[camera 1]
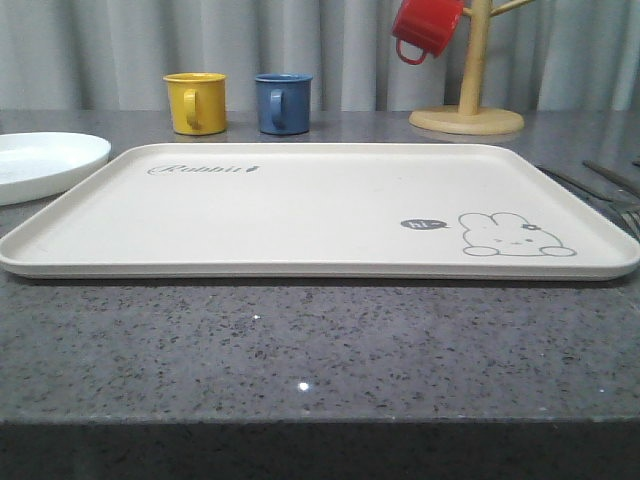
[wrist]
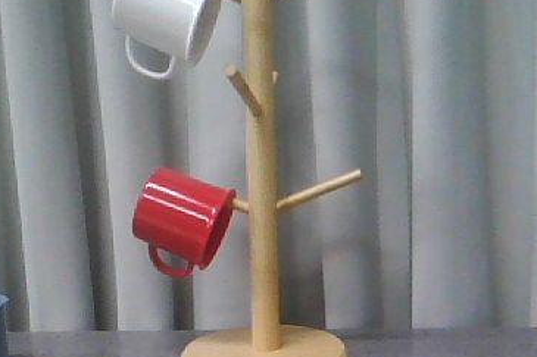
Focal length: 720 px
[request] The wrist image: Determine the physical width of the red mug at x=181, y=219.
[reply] 78 mm
